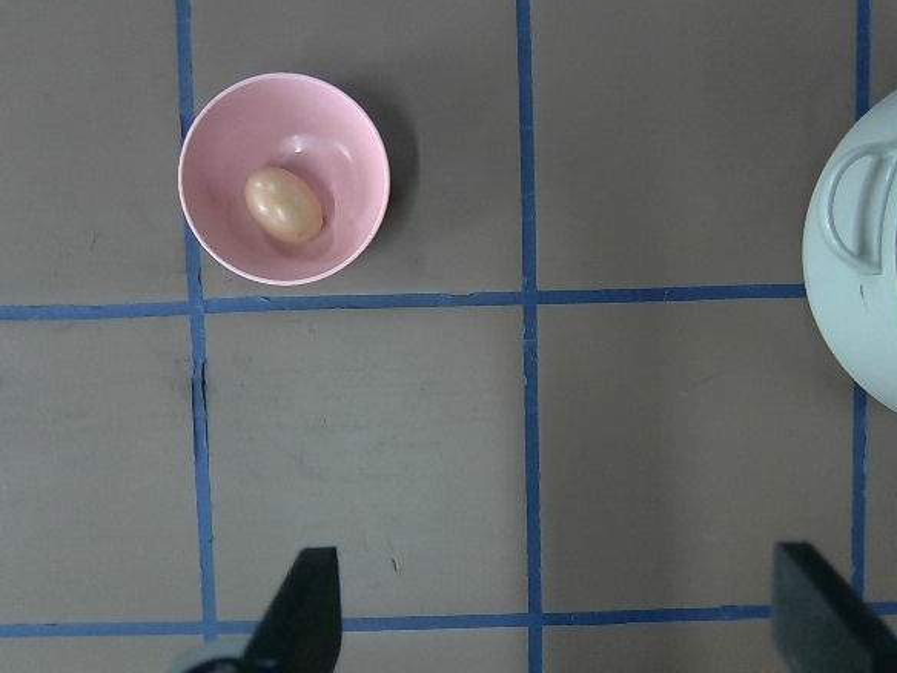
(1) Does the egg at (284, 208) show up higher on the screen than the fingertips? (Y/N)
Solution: Y
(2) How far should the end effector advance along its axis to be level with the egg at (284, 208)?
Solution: 33.0cm
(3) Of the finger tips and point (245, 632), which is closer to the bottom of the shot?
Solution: point (245, 632)
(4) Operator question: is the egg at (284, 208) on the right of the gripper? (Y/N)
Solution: N
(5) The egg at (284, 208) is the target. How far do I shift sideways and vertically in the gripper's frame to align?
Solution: left 15.5cm, up 9.0cm
